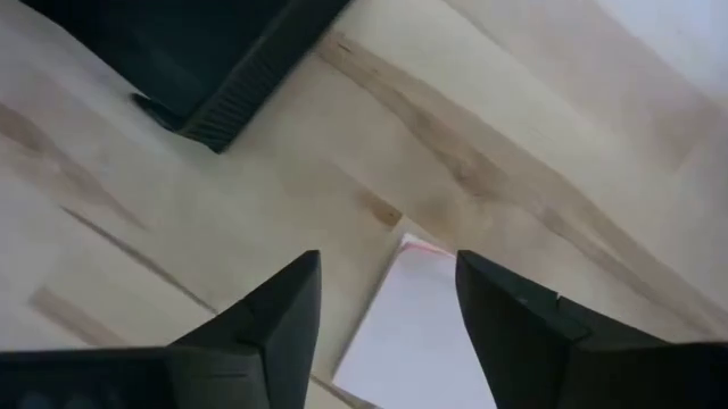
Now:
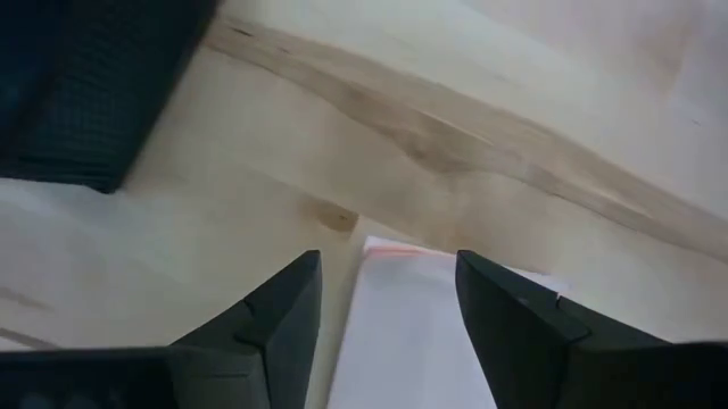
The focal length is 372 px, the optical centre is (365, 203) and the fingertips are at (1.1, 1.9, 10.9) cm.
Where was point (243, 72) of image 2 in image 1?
[338, 80]
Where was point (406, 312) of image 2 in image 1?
[423, 300]
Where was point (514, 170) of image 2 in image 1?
[532, 208]
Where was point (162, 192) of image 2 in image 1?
[255, 161]
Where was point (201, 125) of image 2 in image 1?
[298, 116]
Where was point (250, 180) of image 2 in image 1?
[325, 168]
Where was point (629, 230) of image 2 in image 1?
[612, 276]
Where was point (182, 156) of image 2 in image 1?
[277, 137]
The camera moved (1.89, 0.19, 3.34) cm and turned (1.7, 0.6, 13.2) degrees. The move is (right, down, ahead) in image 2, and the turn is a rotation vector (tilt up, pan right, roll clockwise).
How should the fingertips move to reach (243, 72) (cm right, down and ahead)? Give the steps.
Same point in image 1: (338, 80)
Lens distortion: small
Without the rotation = (338, 80) rotated by (-1.7, -0.6, -13.2) degrees = (308, 102)
Shift in x = 308 - 243 = 65 px
Pixels from centre = 308 - 365 = -57 px
Depth = (focal length * move right - pixels from centre * move ahead) / shift = (372 * 1.89 - (-57) * 3.34) / 65 = (703.08 - (-190.38)) / 65 = 893.46 / 65 = 13.7 cm
Right of the camera = (x - centre x) * depth / focal length = (243 - 365) * 13.7 / 372 = -4.5 cm
Down from the camera = (y - centre y) * depth / focal length = (72 - 203) * 13.7 / 372 = -4.8 cm
From the fingertips = (right, down, depth) - fingertips = (-4.5, -4.8, 13.7) - (1.1, 1.9, 10.9) = (-5.6, -6.7, 2.8) cm
Between the fingers? no
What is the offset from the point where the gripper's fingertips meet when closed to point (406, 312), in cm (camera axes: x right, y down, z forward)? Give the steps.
Same point in image 1: (423, 300)
Lens distortion: small
Without the rotation = (423, 300) rotated by (-1.7, -0.6, -13.2) degrees = (441, 296)
Shift in x = 441 - 406 = 35 px
Pixels from centre = 441 - 365 = 76 px
Depth = (focal length * move right - pixels from centre * move ahead) / shift = (372 * 1.89 - 76 * 3.34) / 35 = (703.08 - 253.84) / 35 = 449.24 / 35 = 12.8 cm
Right of the camera = (x - centre x) * depth / focal length = (406 - 365) * 12.8 / 372 = 1.4 cm
Down from the camera = (y - centre y) * depth / focal length = (312 - 203) * 12.8 / 372 = 3.8 cm
From the fingertips = (right, down, depth) - fingertips = (1.4, 3.8, 12.8) - (1.1, 1.9, 10.9) = (0.3, 1.9, 1.9) cm
Between the fingers? no
